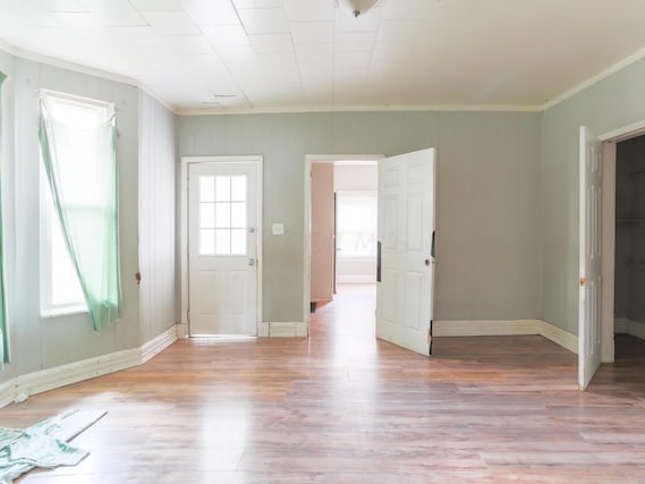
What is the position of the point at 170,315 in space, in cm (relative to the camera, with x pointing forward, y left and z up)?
(451, 175, -85)

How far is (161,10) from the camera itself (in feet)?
8.40

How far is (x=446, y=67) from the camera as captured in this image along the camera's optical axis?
3.38 metres

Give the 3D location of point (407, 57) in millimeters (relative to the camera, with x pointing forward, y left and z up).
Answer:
(3182, -712, 1541)

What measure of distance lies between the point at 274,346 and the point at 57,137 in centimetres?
278

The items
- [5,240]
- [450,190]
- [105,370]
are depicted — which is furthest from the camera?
[450,190]

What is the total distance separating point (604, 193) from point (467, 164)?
1427 millimetres

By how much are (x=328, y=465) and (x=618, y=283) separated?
4472mm

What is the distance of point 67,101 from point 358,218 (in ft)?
22.3

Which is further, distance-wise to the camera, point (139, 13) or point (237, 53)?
point (237, 53)

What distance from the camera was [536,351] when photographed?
3.89 meters

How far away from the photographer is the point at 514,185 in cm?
445

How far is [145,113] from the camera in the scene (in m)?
3.90

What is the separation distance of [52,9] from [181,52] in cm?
86

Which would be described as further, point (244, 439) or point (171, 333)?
point (171, 333)

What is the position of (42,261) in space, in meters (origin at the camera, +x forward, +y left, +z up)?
(3.17, 2.24, -0.15)

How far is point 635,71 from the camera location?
3.10m

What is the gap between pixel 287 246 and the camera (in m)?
4.63

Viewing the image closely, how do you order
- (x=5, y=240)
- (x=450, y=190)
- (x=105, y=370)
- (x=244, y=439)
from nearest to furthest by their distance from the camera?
(x=244, y=439)
(x=5, y=240)
(x=105, y=370)
(x=450, y=190)

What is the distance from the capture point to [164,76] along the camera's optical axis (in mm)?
3648

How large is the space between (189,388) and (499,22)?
359 centimetres

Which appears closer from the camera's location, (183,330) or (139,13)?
(139,13)

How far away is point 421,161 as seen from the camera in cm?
396
